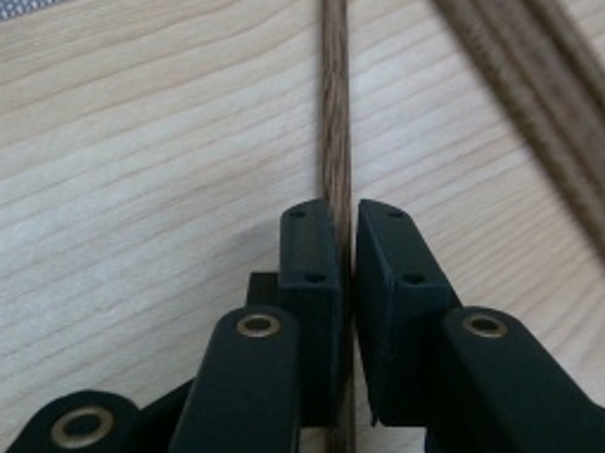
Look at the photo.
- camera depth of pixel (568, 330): 0.11 meters.
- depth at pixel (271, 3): 0.14 meters.
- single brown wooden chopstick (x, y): (335, 122)
